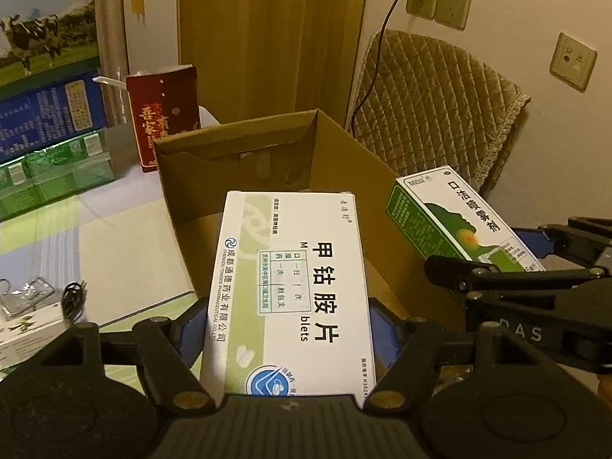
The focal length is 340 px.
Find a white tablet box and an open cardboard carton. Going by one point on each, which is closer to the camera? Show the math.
White tablet box: at (292, 291), depth: about 13.9 cm
Open cardboard carton: at (251, 161), depth: about 40.7 cm
Compare the depths: 13.9 < 40.7
Closer to the camera: white tablet box
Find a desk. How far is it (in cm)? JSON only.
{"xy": [125, 242], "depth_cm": 39.3}
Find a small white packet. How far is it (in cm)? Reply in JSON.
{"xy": [12, 337], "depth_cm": 21.6}
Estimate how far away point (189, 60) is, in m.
0.61
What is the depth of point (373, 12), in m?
0.74
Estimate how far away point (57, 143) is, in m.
0.39
